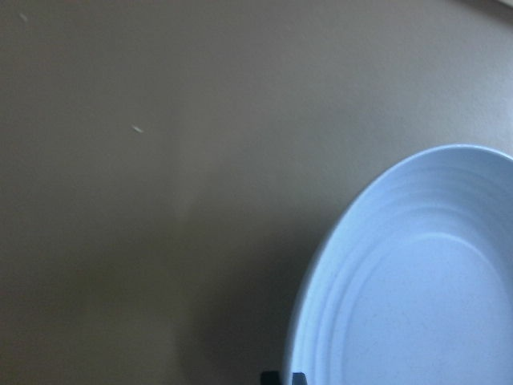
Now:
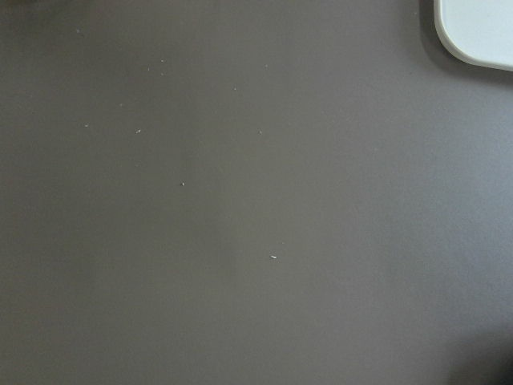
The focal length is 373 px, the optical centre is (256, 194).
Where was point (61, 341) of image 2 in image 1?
out of view
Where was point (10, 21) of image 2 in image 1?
out of view
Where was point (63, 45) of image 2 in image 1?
out of view
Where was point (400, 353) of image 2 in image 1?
hidden
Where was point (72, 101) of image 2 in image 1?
out of view
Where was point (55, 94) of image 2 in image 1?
out of view
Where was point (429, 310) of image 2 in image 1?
hidden
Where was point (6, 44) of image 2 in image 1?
out of view
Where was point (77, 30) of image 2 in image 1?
out of view
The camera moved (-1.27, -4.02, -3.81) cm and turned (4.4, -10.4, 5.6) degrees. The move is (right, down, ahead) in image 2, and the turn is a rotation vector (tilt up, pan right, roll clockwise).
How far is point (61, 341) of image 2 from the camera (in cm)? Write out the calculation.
Match in image 1: out of view, so can't triangulate
Depth ≈ 22.3 cm
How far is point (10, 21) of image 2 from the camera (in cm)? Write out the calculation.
Match in image 1: out of view, so can't triangulate
Depth ≈ 25.1 cm
